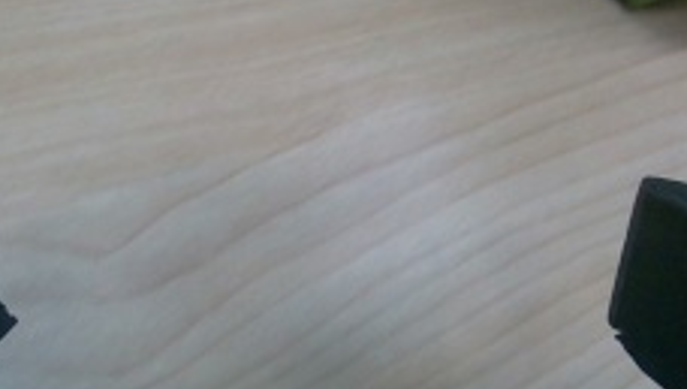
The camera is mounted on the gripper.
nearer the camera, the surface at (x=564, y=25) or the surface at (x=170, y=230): The surface at (x=170, y=230).
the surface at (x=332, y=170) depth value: 155 mm.
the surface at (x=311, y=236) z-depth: 145 mm.
